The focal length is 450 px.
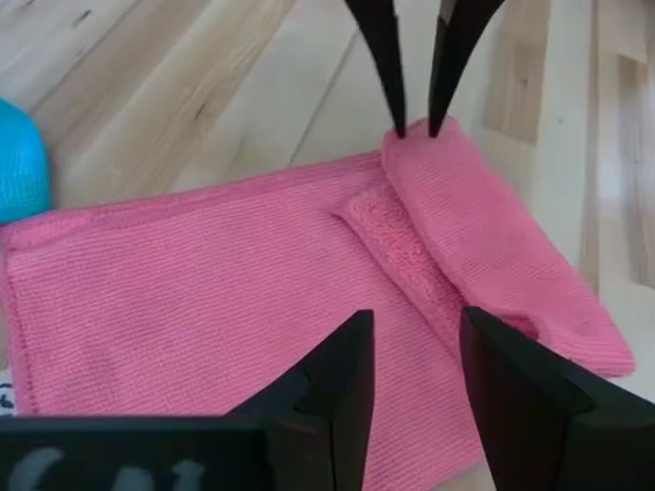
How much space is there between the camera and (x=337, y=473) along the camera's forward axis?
0.197ft

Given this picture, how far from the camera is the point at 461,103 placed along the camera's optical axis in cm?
27.5

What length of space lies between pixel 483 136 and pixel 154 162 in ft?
0.603

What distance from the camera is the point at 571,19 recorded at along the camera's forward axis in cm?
34.4

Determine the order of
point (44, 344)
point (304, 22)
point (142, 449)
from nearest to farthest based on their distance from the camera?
point (142, 449) → point (44, 344) → point (304, 22)

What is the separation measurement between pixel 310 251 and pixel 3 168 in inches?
5.18

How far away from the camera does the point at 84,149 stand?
220 millimetres

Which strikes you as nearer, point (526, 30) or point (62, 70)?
point (62, 70)

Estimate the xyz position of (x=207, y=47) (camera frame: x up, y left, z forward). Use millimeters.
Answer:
(114, 68, 264)

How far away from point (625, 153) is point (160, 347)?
11.76 inches

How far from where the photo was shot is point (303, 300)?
19.8cm

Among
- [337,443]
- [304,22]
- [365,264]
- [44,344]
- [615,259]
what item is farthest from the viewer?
[304,22]

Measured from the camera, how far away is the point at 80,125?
0.226m

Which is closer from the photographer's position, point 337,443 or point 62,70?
point 337,443

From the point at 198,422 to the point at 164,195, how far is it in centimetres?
18.9

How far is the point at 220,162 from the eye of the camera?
0.745ft

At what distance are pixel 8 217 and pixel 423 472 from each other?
0.191 metres

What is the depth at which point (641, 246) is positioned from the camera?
9.48 inches

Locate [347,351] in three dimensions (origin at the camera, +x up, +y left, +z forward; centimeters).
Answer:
(-1.9, -0.4, 8.0)

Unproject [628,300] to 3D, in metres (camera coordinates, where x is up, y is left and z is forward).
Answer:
(-0.029, -0.161, 0.221)

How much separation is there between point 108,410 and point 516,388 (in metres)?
0.149

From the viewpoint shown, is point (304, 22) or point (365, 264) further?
point (304, 22)

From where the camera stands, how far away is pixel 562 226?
0.239 metres
